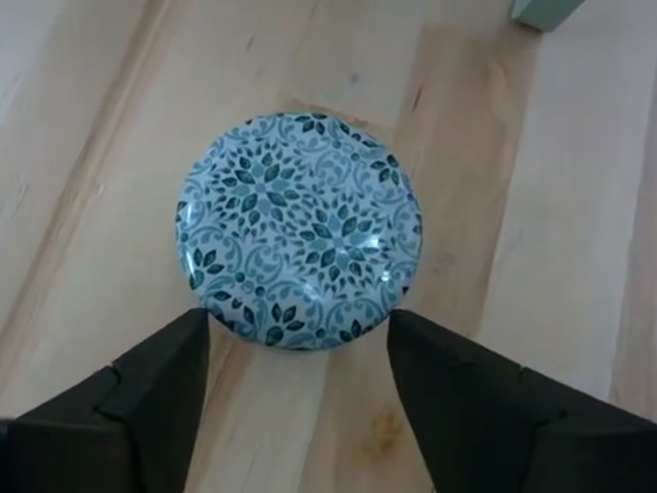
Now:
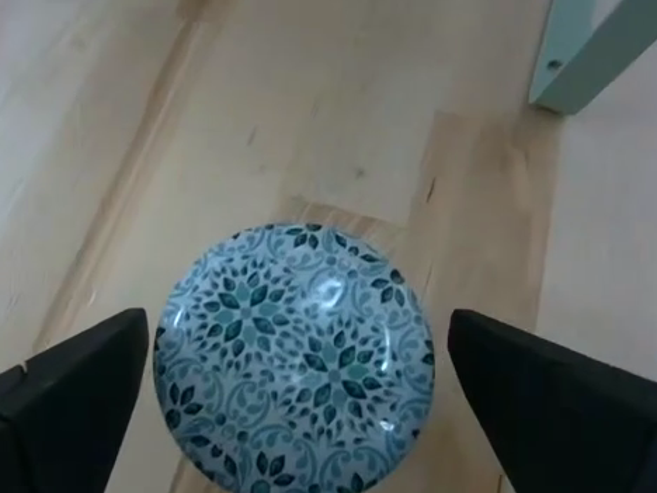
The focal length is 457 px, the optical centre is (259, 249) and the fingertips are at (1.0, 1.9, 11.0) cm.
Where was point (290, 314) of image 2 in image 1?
[300, 190]
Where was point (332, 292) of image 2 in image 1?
[336, 172]
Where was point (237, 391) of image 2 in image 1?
[255, 253]
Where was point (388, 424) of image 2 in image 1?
[383, 281]
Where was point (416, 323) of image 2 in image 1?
[408, 199]
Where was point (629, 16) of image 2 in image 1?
out of view
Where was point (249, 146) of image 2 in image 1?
[246, 53]
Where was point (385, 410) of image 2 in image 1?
[380, 270]
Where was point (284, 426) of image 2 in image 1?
[295, 282]
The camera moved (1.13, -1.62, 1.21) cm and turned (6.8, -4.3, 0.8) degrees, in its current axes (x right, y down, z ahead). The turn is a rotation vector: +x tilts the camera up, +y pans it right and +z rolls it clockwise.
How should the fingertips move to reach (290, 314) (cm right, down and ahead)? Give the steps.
Match in image 1: (300, 190)
Lens distortion: small
Corrected for the turn = (300, 190) rotated by (-6.8, 4.3, -0.8) degrees = (334, 243)
Disparity in y = 243 − 314 = -71 px
Pixels from centre = 243 − 249 = -6 px
Depth = (focal length × move down − pixels from centre × move ahead) / disparity = (457 × (-1.62) − (-6) × 1.21) / (-71) = (-740.34 − (-7.26)) / (-71) = -733.08 / (-71) = 10.3 cm
Right of the camera = (x − centre x) × depth / focal length = (290 − 259) × 10.3 / 457 = 0.7 cm
Down from the camera = (y − centre y) × depth / focal length = (314 − 249) × 10.3 / 457 = 1.5 cm
Offset = (right, down, depth) − fingertips = (0.7, 1.5, 10.3) − (1.0, 1.9, 11.0) = (-0.3, -0.4, -0.7) cm
Between the fingers? yes
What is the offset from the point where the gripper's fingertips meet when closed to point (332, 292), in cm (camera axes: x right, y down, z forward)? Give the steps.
Match in image 1: (336, 172)
Lens distortion: small
Corrected for the turn = (336, 172) rotated by (-6.8, 4.3, -0.8) degrees = (370, 225)
Disparity in y = 225 − 292 = -67 px
Pixels from centre = 225 − 249 = -24 px
Depth = (focal length × move down − pixels from centre × move ahead) / disparity = (457 × (-1.62) − (-24) × 1.21) / (-67) = (-740.34 − (-29.04)) / (-67) = -711.3 / (-67) = 10.6 cm
Right of the camera = (x − centre x) × depth / focal length = (332 − 259) × 10.6 / 457 = 1.7 cm
Down from the camera = (y − centre y) × depth / focal length = (292 − 249) × 10.6 / 457 = 1.0 cm
Offset = (right, down, depth) − fingertips = (1.7, 1.0, 10.6) − (1.0, 1.9, 11.0) = (0.7, -0.9, -0.4) cm
Between the fingers? yes
